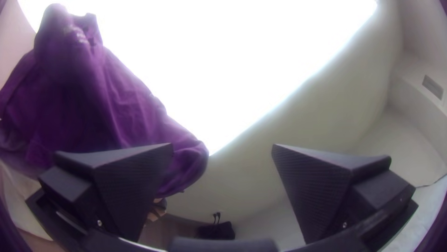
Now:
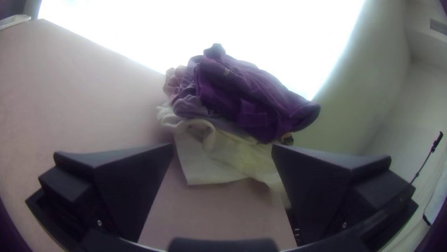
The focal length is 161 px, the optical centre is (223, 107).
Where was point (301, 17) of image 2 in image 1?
[268, 16]
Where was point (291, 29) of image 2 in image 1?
[247, 28]
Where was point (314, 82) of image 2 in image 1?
[259, 106]
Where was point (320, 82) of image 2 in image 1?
[268, 108]
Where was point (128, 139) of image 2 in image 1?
out of view
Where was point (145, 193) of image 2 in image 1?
on the gripper
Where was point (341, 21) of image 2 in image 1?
[324, 39]
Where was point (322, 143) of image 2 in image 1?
[256, 173]
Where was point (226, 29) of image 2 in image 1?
[152, 8]
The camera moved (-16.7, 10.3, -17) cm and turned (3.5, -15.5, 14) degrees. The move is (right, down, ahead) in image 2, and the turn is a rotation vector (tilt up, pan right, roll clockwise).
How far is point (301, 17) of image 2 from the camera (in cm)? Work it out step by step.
Same point in image 1: (268, 16)
Lens distortion: too large to triangulate
Depth by eye ~ 57.7 cm
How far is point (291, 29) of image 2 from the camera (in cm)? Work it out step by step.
Same point in image 1: (247, 28)
Lens distortion: too large to triangulate
Depth by eye ~ 60.3 cm
